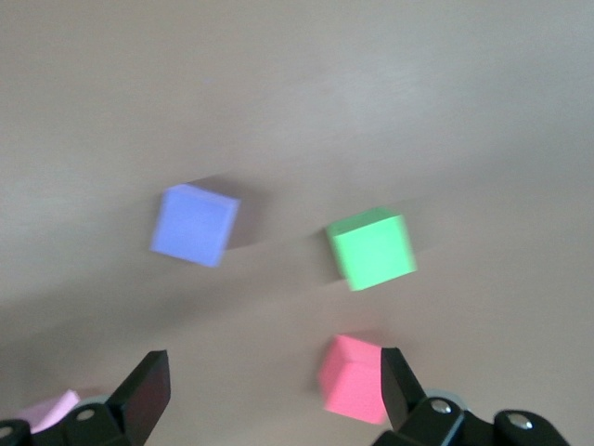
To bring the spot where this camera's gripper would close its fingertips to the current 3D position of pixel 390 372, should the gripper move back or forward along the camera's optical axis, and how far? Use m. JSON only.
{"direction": "back", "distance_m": 0.031}

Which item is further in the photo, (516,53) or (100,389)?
(100,389)

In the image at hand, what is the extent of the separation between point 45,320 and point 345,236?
343mm

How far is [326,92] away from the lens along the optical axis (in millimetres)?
373

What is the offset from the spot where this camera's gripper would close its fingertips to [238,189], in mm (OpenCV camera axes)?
(-54, -98, 221)

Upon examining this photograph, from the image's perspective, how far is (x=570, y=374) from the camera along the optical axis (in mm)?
467

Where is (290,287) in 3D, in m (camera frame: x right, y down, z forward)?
(-0.010, 0.072, 0.410)

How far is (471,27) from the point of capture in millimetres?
373

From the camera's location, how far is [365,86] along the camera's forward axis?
1.232 feet

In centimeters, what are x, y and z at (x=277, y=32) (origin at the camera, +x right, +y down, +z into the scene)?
(-2.1, -19.2, 35.9)

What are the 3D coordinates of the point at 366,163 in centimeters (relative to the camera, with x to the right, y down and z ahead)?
(7.3, -6.7, 39.1)

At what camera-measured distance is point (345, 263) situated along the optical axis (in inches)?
13.73

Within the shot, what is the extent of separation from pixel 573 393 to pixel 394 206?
0.360 m

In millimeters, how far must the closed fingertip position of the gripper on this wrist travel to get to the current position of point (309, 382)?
303

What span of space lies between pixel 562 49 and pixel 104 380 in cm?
63.2

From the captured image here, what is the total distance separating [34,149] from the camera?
1.180 feet

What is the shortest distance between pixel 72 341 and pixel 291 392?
25.9cm

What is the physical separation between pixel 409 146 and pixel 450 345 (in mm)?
250

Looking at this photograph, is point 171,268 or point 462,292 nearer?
point 171,268

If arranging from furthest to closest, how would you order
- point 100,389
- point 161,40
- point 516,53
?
1. point 100,389
2. point 516,53
3. point 161,40

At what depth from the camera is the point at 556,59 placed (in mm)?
386

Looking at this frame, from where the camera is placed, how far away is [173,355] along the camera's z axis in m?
0.414

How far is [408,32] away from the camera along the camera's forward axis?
0.369m

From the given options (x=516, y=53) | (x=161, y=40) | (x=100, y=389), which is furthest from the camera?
(x=100, y=389)

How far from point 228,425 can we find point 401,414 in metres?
0.388

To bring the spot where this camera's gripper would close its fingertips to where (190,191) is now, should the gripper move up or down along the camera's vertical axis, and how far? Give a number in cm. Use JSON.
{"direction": "up", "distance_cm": 9.1}
